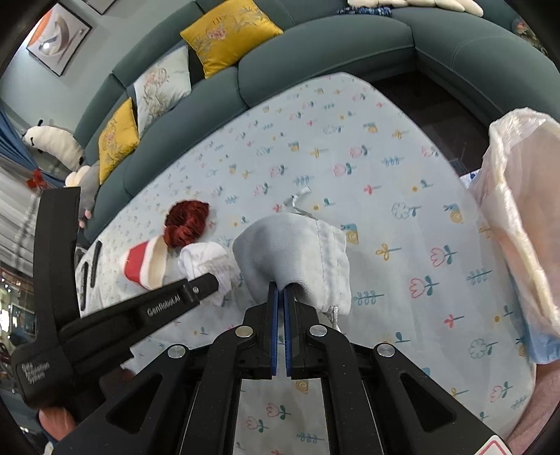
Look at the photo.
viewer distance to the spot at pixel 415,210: 0.16 m.
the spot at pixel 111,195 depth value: 0.88 m.
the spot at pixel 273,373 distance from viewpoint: 0.07 m.
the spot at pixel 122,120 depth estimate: 0.91 m.
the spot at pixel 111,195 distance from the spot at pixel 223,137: 0.96 m.
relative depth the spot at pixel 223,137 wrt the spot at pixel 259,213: 0.12 m.
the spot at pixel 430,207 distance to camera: 0.15 m.
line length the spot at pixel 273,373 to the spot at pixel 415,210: 0.17 m.
